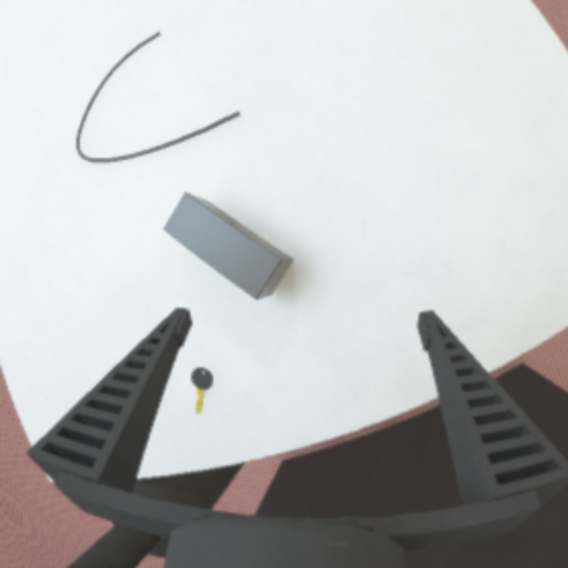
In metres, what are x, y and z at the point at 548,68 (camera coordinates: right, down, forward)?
(0.235, -0.178, 0.235)

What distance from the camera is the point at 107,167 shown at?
33.7 centimetres

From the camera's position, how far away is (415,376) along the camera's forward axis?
11.13 inches

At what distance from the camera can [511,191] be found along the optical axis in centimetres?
25.5

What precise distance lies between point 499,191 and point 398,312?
0.409ft

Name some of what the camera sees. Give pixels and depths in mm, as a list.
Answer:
- key [201,384]: 321 mm
- block [228,247]: 265 mm

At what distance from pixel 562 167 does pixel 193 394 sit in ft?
1.221

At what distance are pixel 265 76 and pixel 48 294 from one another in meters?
0.320

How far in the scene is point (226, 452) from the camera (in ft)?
1.063

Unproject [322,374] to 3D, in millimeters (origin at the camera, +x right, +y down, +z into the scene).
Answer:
(29, 73, 299)

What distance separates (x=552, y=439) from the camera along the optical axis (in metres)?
0.539

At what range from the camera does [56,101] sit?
35.5 centimetres

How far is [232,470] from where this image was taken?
18.76 inches

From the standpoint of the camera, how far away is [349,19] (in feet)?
0.898
